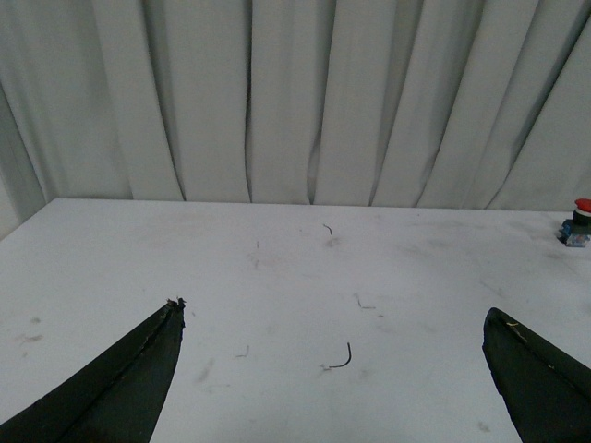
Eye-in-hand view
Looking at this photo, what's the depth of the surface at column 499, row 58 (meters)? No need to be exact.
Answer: 0.52 m
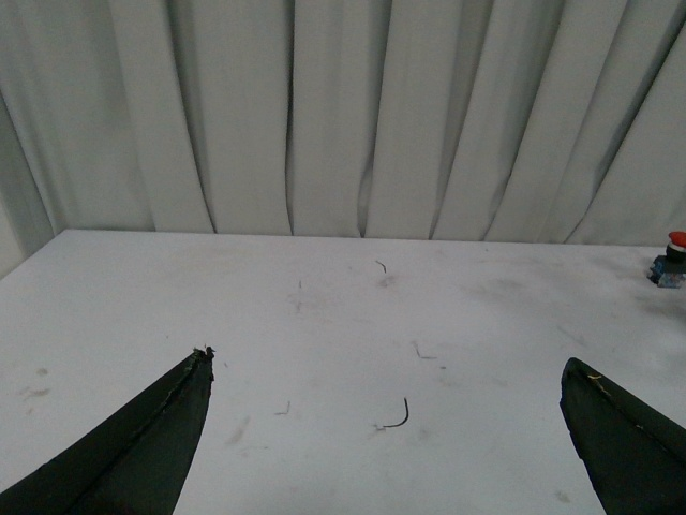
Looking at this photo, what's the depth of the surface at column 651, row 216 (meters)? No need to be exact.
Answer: 0.67 m
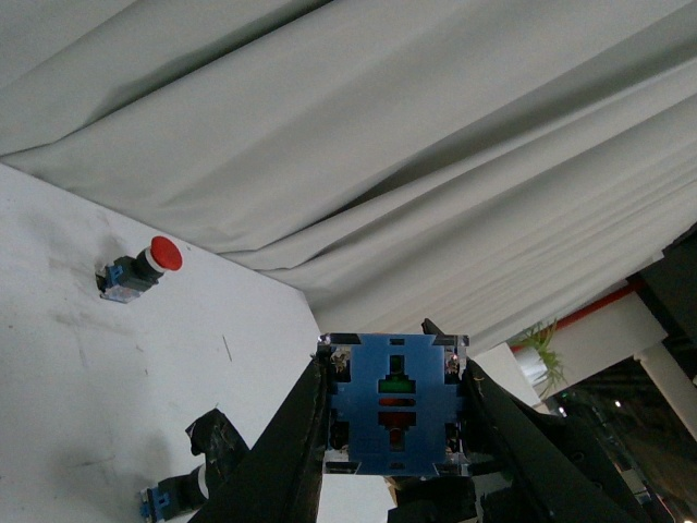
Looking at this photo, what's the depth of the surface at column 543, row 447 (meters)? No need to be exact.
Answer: 0.07 m
